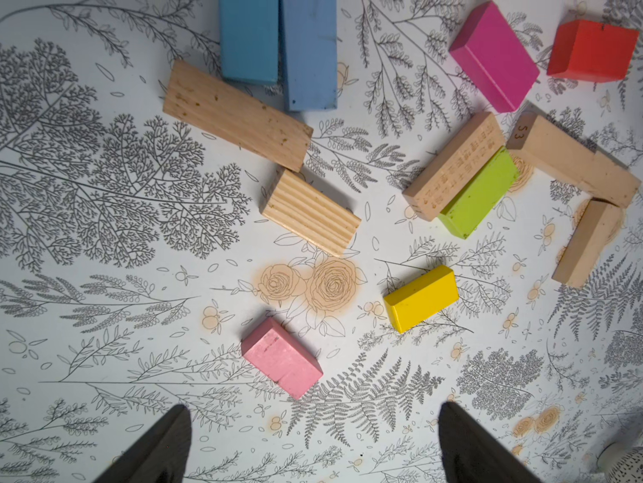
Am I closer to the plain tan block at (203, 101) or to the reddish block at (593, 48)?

plain tan block

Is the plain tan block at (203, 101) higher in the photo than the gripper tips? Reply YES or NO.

YES.

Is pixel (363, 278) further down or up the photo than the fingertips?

Up.

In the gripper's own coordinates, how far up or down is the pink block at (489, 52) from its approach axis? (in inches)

up by 4.4

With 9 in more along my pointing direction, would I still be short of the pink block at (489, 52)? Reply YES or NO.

NO.

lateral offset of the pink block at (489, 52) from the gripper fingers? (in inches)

right by 4.4

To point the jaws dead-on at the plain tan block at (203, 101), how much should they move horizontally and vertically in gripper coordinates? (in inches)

left by 2.1, up by 3.4

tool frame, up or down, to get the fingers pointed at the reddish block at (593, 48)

up

